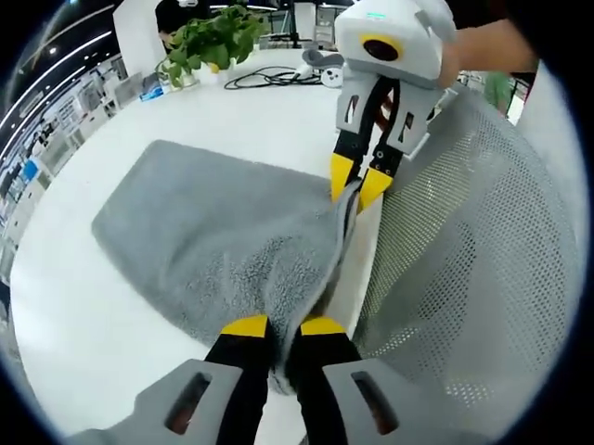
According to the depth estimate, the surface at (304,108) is 35.2 cm from the camera.
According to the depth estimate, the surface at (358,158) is 15.5 cm from the camera.
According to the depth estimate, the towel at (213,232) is 18.3 cm from the camera.
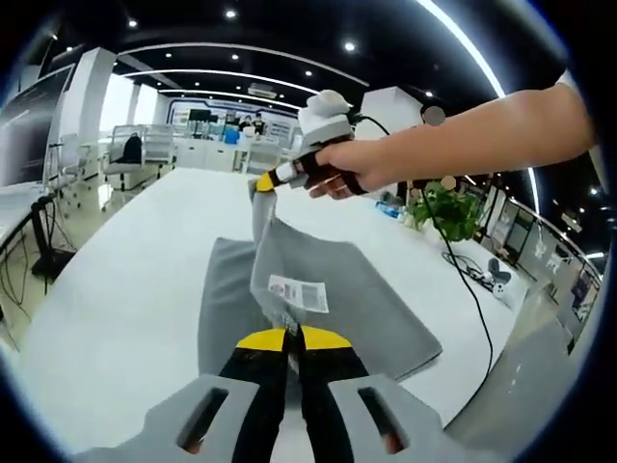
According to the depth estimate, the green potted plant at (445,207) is 73.8 cm from the camera.
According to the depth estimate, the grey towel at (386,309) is 34.2 cm from the camera.
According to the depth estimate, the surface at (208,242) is 38.9 cm from the camera.
